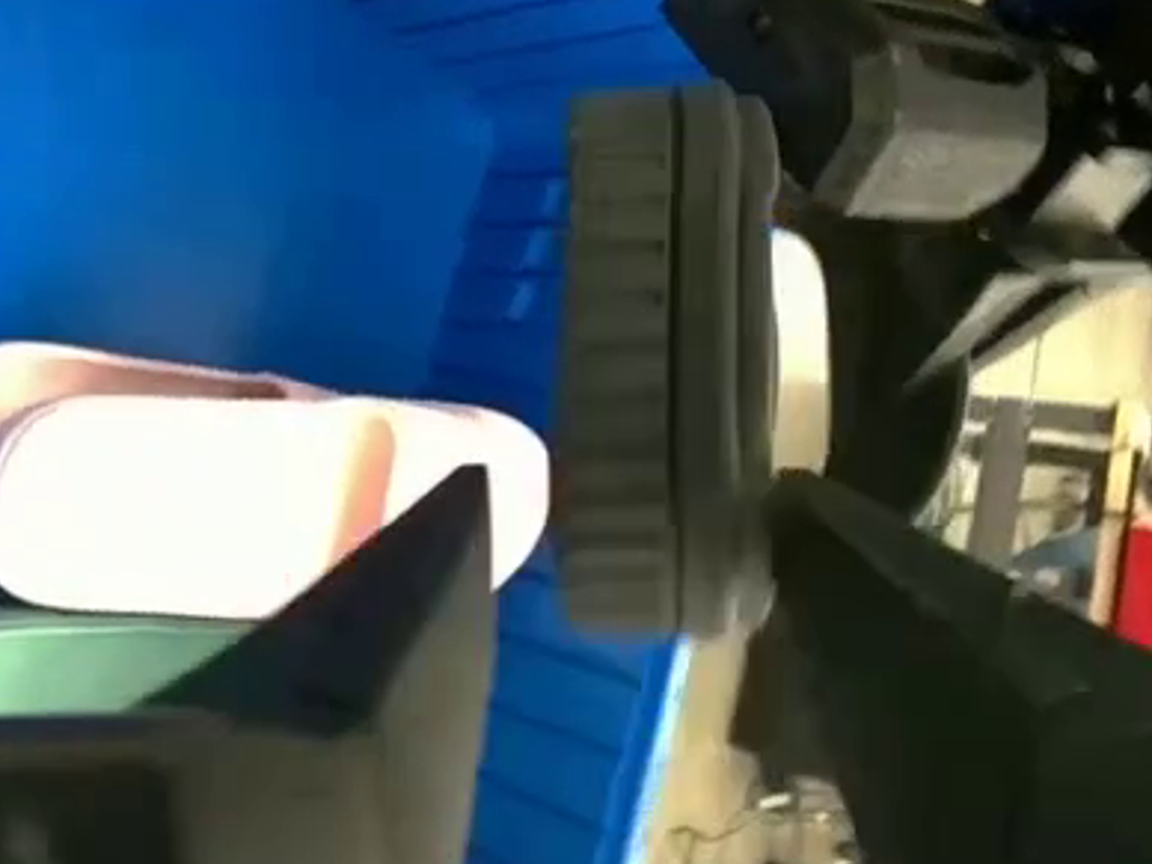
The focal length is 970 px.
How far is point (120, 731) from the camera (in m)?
0.035
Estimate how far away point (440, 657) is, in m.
0.072
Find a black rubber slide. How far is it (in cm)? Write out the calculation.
Location: (666, 372)
Edge pixels: (658, 629), (674, 92)
Span in pixels = sqrt((674 - 658)^2 + (629 - 92)^2) = 537 px
True span ≈ 6.0 cm
Depth = focal length * true span / span in pixels = 970 * 6.0 / 537 = 10.8 cm
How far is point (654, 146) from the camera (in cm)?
10.9
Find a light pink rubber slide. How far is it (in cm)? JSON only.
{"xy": [117, 470], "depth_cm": 32.2}
